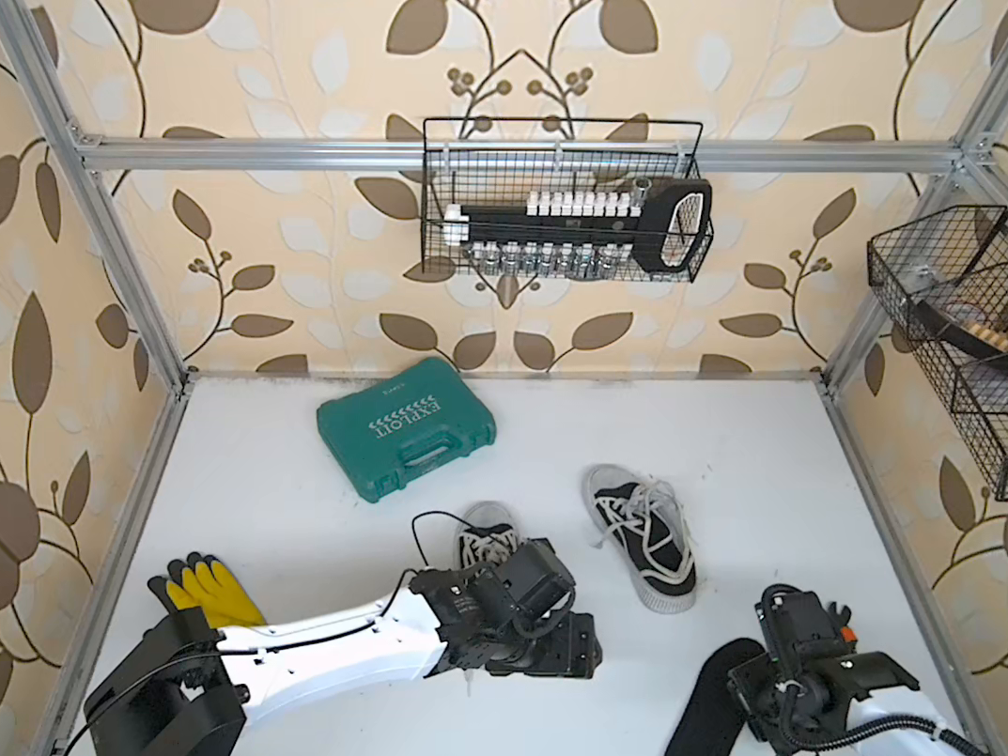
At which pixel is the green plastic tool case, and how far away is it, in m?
(396, 428), 1.089 m
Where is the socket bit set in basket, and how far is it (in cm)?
(664, 223), 85.0 cm
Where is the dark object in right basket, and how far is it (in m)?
(922, 317), 0.783 m
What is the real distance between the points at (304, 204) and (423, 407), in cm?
35.0
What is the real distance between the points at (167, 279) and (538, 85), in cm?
64.9
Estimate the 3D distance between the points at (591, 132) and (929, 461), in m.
0.695
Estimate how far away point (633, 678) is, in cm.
88.0
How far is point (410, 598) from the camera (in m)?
0.575
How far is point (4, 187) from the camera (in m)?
0.823
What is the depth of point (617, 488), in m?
1.036
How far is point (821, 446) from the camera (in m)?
1.147
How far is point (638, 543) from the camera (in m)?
0.938
